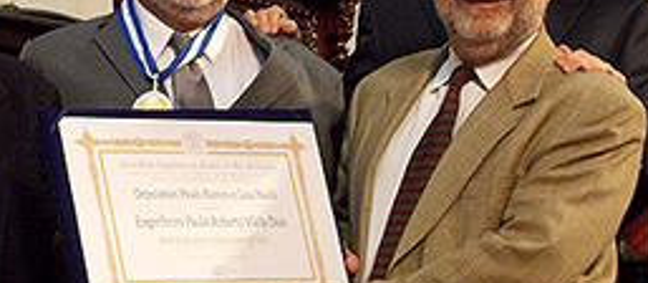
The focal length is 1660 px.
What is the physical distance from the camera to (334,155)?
11.5 feet

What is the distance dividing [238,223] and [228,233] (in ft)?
0.10

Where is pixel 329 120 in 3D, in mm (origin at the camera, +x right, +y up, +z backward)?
(10, 45, -3521)

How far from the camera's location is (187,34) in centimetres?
348

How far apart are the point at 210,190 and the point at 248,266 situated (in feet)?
0.52

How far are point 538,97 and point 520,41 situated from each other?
0.14m

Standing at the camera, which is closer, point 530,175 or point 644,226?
point 530,175

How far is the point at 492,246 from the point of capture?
2937 millimetres

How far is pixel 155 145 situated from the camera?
309cm

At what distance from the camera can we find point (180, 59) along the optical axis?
342 centimetres

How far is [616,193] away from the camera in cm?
303

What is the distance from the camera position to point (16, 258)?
305 cm

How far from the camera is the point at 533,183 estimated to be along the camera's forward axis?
3007 millimetres

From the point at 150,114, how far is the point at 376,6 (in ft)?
2.71

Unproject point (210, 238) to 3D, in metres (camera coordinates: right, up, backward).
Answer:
(-0.21, -0.18, -3.05)

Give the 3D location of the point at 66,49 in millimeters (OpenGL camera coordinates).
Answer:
(-536, 192, -3441)

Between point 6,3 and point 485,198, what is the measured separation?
366 cm

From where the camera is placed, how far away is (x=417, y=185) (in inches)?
123

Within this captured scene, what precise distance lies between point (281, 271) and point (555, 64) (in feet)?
2.14

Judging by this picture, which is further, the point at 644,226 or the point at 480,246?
the point at 644,226
